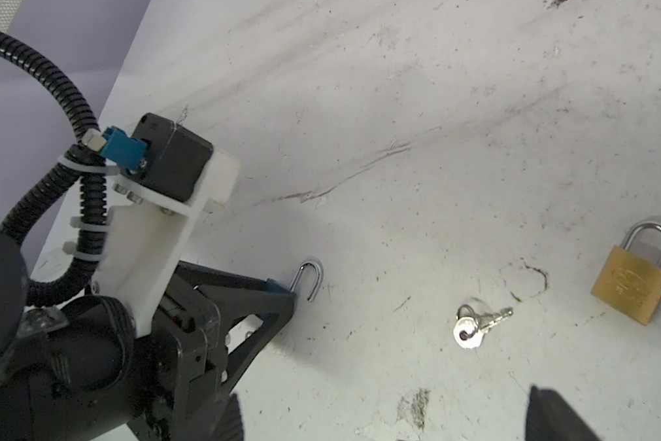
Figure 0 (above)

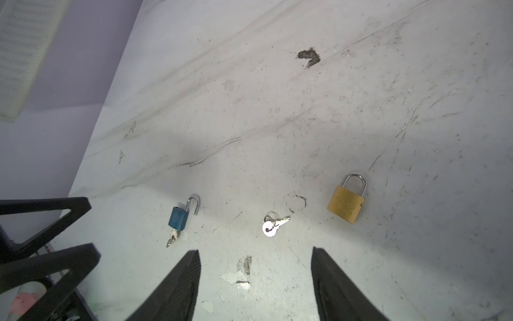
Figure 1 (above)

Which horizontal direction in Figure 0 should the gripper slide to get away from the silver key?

left

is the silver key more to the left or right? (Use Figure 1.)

left

